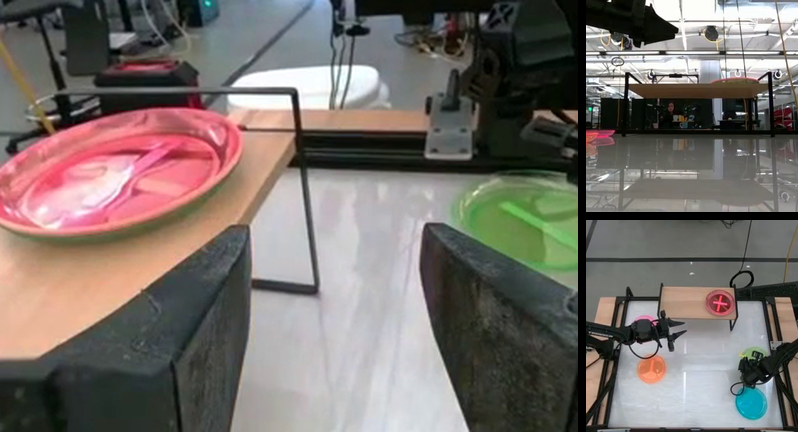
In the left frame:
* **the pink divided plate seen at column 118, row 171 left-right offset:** left 0.118 m
